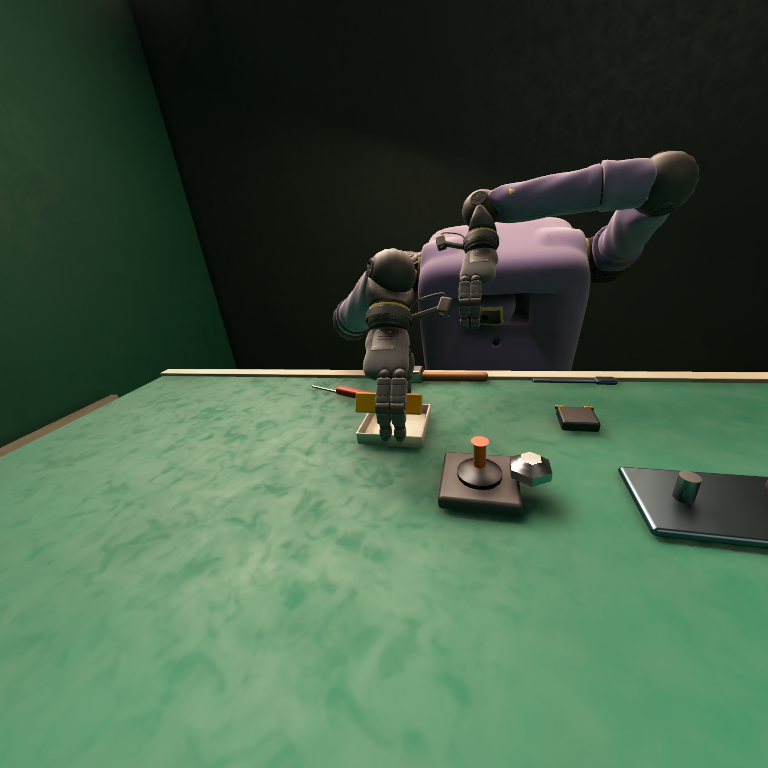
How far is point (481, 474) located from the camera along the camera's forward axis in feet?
1.31

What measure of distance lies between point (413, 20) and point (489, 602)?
229.2 centimetres

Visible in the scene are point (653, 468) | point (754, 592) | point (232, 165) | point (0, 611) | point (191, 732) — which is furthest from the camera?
point (232, 165)

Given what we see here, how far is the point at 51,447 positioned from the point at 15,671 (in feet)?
1.51

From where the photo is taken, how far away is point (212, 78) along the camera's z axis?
1.92 meters

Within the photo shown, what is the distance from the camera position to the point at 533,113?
5.400ft

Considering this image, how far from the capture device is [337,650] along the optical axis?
0.27 metres

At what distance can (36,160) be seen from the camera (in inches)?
57.97

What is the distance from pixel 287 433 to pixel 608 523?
455mm

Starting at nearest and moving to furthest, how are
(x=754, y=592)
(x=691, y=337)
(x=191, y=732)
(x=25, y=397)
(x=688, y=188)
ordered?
(x=191, y=732), (x=754, y=592), (x=688, y=188), (x=25, y=397), (x=691, y=337)

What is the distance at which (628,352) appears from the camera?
78.08 inches

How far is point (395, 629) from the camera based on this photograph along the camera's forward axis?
0.28 m

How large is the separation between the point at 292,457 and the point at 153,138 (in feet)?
7.97

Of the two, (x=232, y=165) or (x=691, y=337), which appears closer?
(x=691, y=337)

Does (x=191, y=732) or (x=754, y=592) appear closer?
(x=191, y=732)

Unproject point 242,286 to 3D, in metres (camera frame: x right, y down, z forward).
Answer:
(-0.987, -0.680, 2.421)

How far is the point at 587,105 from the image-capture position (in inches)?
62.49

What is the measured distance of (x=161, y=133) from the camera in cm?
204.1

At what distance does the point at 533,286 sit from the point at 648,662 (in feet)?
2.35

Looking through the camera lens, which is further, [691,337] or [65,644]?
[691,337]

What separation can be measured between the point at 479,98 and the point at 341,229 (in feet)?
3.09

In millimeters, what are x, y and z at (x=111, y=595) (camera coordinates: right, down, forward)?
(-263, 204, 335)

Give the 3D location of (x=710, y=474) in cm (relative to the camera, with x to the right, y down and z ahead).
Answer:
(36.5, 10.1, 38.8)
